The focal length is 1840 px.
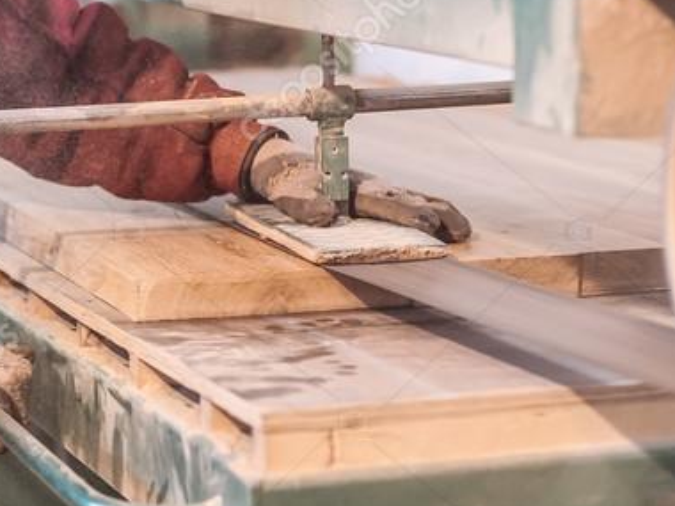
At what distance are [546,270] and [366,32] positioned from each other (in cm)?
38

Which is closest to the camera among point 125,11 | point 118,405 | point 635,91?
point 635,91

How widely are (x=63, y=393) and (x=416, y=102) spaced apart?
557 mm

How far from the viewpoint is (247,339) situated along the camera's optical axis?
1835 mm

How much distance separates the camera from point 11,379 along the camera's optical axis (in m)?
1.89

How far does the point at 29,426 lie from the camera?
2128 mm

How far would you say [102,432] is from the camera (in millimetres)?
1852

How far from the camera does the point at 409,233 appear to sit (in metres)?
2.07

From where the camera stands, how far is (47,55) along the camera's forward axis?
2.26m

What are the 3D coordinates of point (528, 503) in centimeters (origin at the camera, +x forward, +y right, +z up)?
(158, 16, -21)

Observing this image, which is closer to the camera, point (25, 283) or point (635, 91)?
point (635, 91)

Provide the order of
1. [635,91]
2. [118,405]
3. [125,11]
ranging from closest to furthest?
1. [635,91]
2. [118,405]
3. [125,11]

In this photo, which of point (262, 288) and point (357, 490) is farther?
point (262, 288)

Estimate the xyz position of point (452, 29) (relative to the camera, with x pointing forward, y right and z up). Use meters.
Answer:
(1.61, 0.10, 0.20)

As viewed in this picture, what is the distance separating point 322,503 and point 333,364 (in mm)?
213

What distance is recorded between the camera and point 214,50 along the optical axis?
414 centimetres

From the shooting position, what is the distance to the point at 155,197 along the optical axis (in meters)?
2.31

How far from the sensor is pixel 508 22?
1.49m

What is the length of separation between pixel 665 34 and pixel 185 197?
1016 mm

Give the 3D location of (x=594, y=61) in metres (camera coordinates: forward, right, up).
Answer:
(1.38, 0.19, 0.14)

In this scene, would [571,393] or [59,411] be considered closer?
[571,393]

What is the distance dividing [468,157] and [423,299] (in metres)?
0.89

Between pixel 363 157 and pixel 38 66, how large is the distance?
0.65 meters
